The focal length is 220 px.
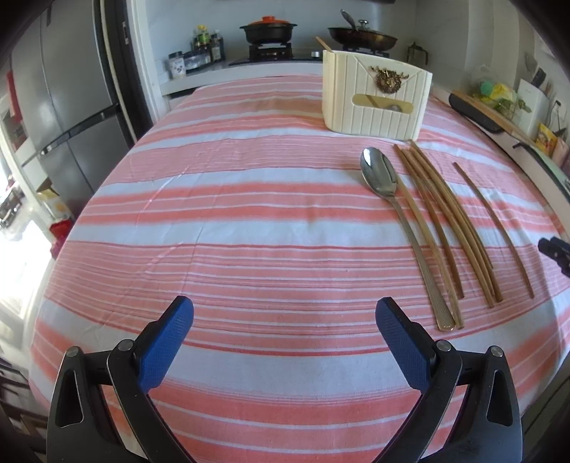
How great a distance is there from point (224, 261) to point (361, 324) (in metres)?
0.108

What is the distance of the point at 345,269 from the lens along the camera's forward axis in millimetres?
156

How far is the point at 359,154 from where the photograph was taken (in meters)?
0.253

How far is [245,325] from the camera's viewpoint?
0.428 feet

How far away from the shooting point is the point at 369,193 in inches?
8.22

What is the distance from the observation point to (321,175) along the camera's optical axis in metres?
0.228

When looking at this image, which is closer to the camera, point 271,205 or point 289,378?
point 289,378

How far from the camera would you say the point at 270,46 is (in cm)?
69.8

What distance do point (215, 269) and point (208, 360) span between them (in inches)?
2.70

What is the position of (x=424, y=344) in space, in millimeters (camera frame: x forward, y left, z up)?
(64, -54, -41)

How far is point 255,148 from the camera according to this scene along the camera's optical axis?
27.1 cm

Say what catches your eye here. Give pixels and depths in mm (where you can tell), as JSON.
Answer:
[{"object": "cream utensil holder", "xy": [374, 100], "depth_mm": 248}, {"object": "metal spoon", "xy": [381, 178], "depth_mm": 205}, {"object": "single chopstick", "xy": [498, 222]}, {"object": "striped tablecloth", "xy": [232, 221], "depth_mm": 190}, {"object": "fridge", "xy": [53, 107]}]

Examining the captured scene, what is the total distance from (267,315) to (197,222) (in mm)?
109

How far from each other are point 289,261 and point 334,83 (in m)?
0.252

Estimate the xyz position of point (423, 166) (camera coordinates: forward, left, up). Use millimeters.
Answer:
(243, -188, 93)

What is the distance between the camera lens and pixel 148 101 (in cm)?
56.1

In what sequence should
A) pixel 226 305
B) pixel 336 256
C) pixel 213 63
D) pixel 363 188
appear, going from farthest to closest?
pixel 213 63
pixel 363 188
pixel 336 256
pixel 226 305

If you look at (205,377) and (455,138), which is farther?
(455,138)
